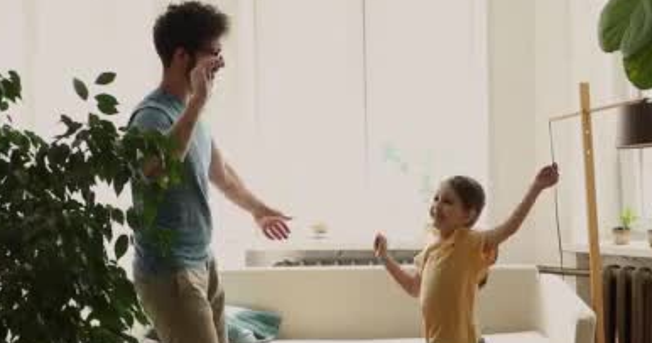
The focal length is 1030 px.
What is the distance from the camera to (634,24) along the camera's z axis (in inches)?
72.3

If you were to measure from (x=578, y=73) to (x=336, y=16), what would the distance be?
1.35m

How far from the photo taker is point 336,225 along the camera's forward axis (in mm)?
5442

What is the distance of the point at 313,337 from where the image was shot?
4426 mm

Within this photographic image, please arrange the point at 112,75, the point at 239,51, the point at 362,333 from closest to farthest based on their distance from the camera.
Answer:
the point at 112,75 < the point at 362,333 < the point at 239,51

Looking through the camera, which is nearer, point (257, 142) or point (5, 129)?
point (5, 129)

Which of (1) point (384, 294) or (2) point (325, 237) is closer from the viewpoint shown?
(1) point (384, 294)

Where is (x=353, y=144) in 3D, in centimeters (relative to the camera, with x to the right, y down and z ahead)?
(15, -14, 548)

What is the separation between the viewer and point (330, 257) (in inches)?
202

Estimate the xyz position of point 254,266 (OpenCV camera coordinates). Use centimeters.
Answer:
(-36, 47, 516)

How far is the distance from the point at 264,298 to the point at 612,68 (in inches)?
76.9

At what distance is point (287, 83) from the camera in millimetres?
5508

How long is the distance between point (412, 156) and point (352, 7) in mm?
858

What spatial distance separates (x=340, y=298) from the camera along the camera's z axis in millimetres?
4435

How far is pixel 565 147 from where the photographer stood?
484 centimetres

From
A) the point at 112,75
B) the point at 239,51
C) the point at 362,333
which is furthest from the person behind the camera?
the point at 239,51

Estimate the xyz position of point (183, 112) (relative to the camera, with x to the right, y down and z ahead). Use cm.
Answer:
(-38, -16, 275)

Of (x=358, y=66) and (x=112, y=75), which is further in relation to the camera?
(x=358, y=66)

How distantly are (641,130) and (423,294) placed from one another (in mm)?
1146

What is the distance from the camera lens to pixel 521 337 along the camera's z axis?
4.15 meters

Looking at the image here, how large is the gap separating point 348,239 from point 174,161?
3.38 m

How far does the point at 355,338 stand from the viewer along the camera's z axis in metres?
4.40

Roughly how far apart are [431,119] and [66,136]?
3717 mm
